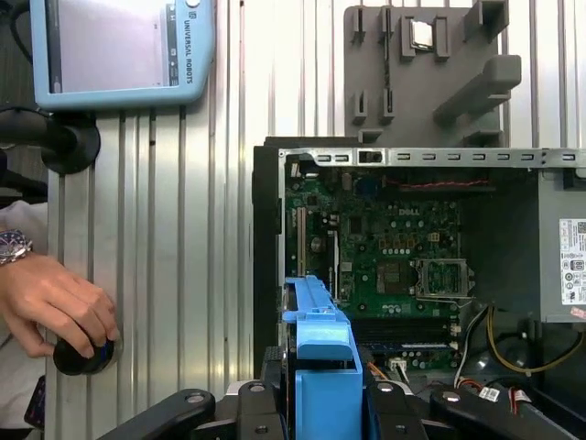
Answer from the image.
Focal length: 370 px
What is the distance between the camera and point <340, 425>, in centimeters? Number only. 11.2
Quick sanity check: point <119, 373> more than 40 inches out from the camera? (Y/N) N
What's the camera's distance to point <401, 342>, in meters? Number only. 0.451
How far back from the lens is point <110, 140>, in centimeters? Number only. 48.3
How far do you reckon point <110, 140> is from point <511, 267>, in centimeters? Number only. 50.5
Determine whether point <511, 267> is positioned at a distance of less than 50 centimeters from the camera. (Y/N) Y
